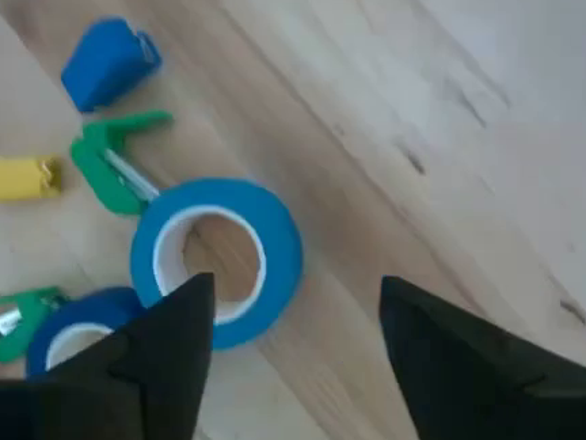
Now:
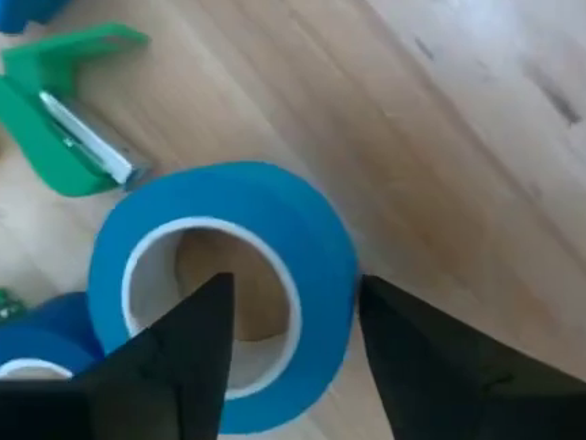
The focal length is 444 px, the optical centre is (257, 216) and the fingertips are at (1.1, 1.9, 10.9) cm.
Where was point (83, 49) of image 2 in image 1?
[136, 125]
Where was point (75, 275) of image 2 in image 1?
[110, 272]
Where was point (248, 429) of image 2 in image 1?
[234, 342]
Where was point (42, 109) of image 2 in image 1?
[106, 159]
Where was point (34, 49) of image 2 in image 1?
[104, 124]
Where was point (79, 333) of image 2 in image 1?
[118, 306]
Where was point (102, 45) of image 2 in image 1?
[147, 122]
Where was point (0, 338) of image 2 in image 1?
[64, 311]
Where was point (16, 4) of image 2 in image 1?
[96, 96]
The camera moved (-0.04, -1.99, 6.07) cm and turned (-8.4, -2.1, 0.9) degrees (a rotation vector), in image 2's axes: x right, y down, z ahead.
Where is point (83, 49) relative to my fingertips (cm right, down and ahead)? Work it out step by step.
In image 1: (136, 125)
Lens distortion: small
With the camera's turn undone = (136, 125) rotated by (8.4, 2.1, -0.9) degrees = (147, 58)
Disparity in x = 147 - 83 = 64 px
Pixels from centre = 147 - 257 = -110 px
Depth = (focal length * move right - pixels from centre * move ahead) / disparity = (444 * (-0.04) - (-110) * 6.07) / 64 = (-17.76 - (-667.7)) / 64 = 649.94 / 64 = 10.2 cm
Right of the camera = (x - centre x) * depth / focal length = (83 - 257) * 10.2 / 444 = -4.0 cm
Down from the camera = (y - centre y) * depth / focal length = (49 - 216) * 10.2 / 444 = -3.8 cm
Offset = (right, down, depth) - fingertips = (-4.0, -3.8, 10.2) - (1.1, 1.9, 10.9) = (-5.1, -5.7, -0.7) cm
If I closed now, would that point be between the fingertips? no
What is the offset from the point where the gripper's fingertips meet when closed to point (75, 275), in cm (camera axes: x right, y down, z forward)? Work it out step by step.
In image 1: (110, 272)
Lens distortion: small
With the camera's turn undone = (110, 272) rotated by (8.4, 2.1, -0.9) degrees = (129, 208)
Disparity in y = 208 - 275 = -67 px
Pixels from centre = 208 - 216 = -8 px
Depth = (focal length * move down - pixels from centre * move ahead) / disparity = (444 * (-1.99) - (-8) * 6.07) / (-67) = (-883.56 - (-48.56)) / (-67) = -835 / (-67) = 12.5 cm
Right of the camera = (x - centre x) * depth / focal length = (75 - 257) * 12.5 / 444 = -5.1 cm
Down from the camera = (y - centre y) * depth / focal length = (275 - 216) * 12.5 / 444 = 1.7 cm
Offset = (right, down, depth) - fingertips = (-5.1, 1.7, 12.5) - (1.1, 1.9, 10.9) = (-6.2, -0.2, 1.6) cm
If I closed now, would that point be between the fingertips? no
